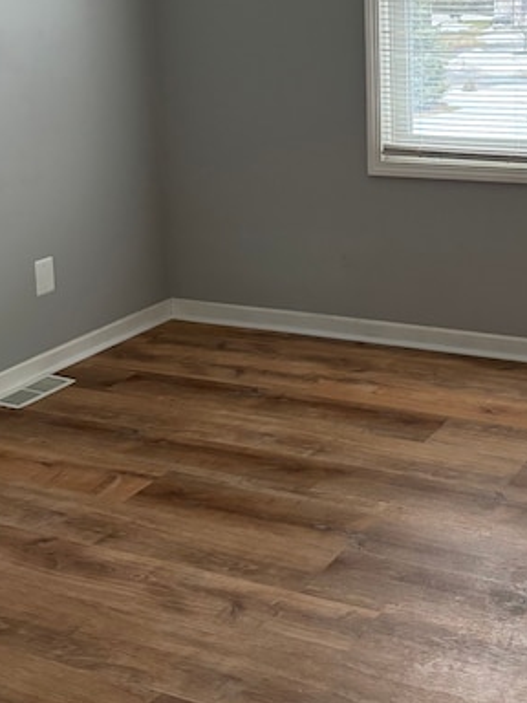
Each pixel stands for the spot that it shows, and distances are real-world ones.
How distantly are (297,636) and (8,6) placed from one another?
8.02 ft

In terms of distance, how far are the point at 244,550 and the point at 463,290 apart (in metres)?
1.65

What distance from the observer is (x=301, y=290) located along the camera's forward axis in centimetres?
460

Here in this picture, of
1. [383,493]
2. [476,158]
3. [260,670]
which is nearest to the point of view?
[260,670]

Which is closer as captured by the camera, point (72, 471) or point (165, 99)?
point (72, 471)

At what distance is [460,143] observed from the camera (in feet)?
13.4

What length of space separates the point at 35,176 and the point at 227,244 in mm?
886

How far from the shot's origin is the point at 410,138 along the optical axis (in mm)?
4171

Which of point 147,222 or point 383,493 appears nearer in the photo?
point 383,493

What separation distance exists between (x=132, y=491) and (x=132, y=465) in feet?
0.58

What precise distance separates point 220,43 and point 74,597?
7.99ft

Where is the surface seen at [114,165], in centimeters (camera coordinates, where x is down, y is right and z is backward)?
(-74, -59, -453)

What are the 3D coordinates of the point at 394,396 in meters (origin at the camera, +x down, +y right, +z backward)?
(0.15, 0.45, -3.90)

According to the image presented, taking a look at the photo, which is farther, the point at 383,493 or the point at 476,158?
the point at 476,158

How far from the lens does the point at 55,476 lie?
11.4ft

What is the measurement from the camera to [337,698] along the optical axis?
2.37m

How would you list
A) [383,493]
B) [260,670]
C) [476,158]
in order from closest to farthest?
1. [260,670]
2. [383,493]
3. [476,158]

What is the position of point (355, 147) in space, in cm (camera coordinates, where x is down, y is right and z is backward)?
(-78, 35, -429)

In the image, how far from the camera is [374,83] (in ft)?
13.6

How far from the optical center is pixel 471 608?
2.64 meters

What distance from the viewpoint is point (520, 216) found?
13.2 ft

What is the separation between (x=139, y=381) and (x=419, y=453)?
3.91ft

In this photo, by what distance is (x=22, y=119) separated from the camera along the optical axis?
4.07 m
